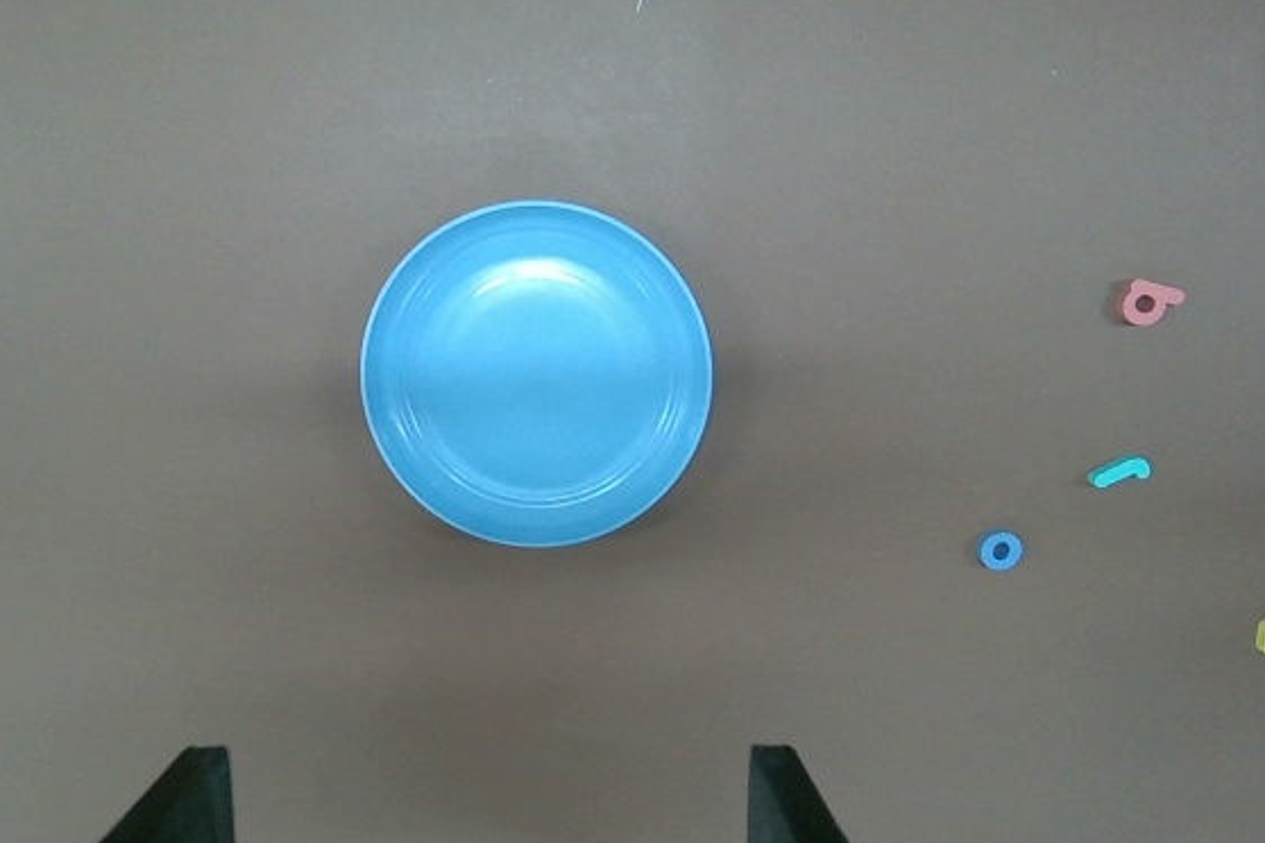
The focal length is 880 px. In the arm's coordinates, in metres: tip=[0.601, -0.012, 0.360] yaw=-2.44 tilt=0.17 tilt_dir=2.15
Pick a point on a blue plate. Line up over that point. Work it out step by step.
Blue plate: at (538, 361)
Spot straight below the gripper: (543, 383)
Gap right in the image ~ -0.002 m
Gap up in the image ~ 0.013 m
Image right, in the arm's axes = (cos(yaw), sin(yaw)) = (cos(-2.44), sin(-2.44)) = (-0.764, -0.645)
Image up, in the arm's axes = (-sin(yaw), cos(yaw)) = (0.645, -0.764)
Move = gap right * image right + gap up * image up = -0.002 * (-0.764, -0.645) + 0.013 * (0.645, -0.764) = (0.010, -0.009) m
Target = tip + move = (0.601, -0.012) + (0.010, -0.009) = (0.611, -0.021) m
Distance to move = sqrt(0.010**2 + (-0.009)**2) = 0.013 m
Lined up to begin with (within 0.02 m)? 0.013 < 0.02, so yes
